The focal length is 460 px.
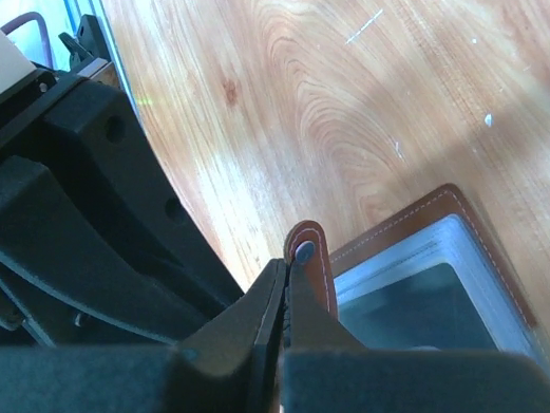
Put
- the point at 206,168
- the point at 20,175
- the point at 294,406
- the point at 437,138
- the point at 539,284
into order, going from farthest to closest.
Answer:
1. the point at 206,168
2. the point at 437,138
3. the point at 539,284
4. the point at 20,175
5. the point at 294,406

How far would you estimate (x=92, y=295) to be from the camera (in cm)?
12.6

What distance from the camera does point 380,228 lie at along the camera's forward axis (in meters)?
0.198

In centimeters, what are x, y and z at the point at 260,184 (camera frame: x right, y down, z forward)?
(-0.8, -1.3, 26.2)

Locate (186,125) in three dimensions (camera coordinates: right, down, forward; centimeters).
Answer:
(-6.1, -5.7, 32.2)

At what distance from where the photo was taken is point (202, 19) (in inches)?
11.54

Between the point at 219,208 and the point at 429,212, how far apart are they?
0.156 metres

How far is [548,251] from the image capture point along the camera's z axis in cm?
14.4

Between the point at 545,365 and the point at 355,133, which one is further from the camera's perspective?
the point at 355,133

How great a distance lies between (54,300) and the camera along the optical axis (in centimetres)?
13.9

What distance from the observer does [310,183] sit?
0.752ft

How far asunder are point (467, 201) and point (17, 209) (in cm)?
14.2

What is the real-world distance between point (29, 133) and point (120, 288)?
0.048m

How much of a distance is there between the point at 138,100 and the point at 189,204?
109 millimetres

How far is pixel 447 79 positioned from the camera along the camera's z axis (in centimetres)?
16.6

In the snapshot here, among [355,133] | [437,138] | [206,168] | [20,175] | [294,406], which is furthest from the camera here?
[206,168]

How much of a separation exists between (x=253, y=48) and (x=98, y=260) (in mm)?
168

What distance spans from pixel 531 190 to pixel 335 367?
0.463ft

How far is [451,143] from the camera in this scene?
16.8cm

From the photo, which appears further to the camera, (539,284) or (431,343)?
(431,343)

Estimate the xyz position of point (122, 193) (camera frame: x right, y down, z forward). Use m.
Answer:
(-0.044, -0.004, 0.134)

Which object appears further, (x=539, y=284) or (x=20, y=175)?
(x=539, y=284)

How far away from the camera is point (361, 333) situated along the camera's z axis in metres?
0.210
